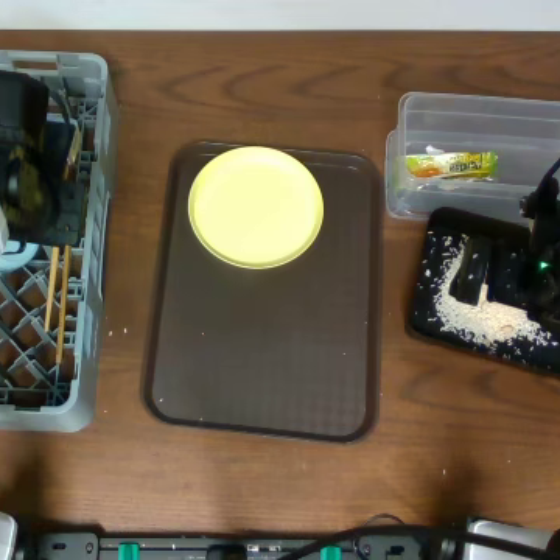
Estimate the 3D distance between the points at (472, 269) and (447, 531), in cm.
26.2
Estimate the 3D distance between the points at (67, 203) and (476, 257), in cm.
40.5
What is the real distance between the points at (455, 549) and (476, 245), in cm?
30.0
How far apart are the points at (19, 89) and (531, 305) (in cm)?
50.2
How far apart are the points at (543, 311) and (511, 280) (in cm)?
4.1
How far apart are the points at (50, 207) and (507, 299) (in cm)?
43.8
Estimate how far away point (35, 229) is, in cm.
67.1
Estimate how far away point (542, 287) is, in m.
0.64
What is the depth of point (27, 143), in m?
0.61
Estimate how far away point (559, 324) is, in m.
0.67
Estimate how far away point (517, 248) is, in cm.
67.8
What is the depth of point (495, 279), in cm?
67.0
